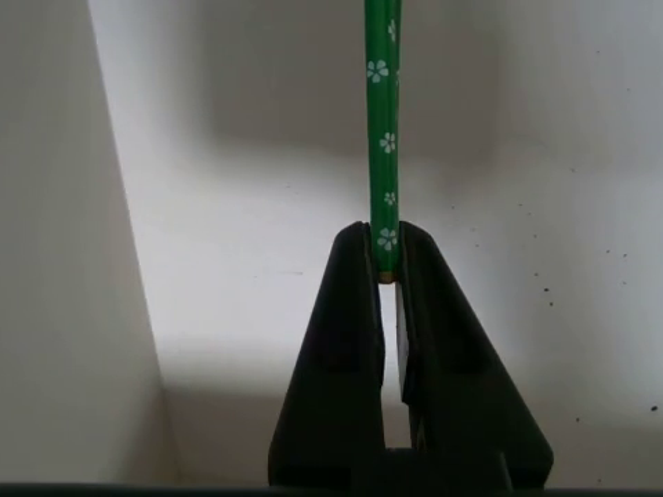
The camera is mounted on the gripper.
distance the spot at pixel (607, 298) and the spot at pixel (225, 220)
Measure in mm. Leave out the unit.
150
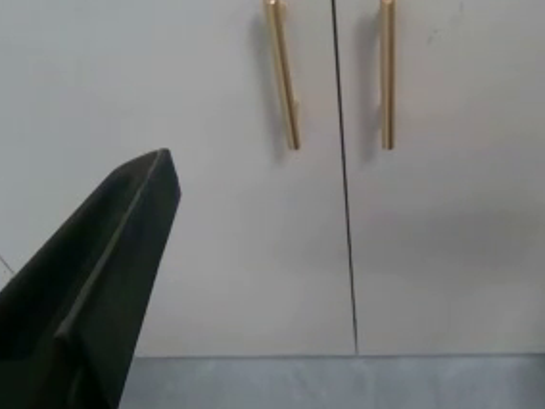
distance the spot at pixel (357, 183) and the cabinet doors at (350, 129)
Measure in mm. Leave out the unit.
69
